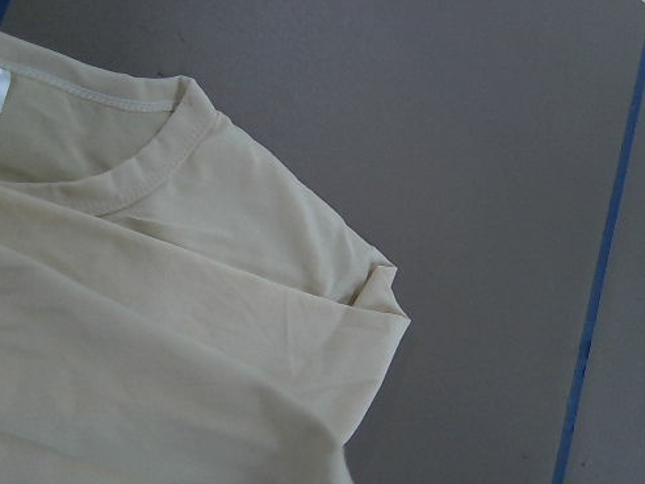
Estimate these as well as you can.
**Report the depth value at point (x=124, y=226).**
It's 0.280 meters away.

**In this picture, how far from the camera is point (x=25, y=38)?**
0.267 meters or so.

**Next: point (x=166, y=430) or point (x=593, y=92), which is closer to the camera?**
Going with point (x=166, y=430).

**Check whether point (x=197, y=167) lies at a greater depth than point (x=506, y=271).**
no

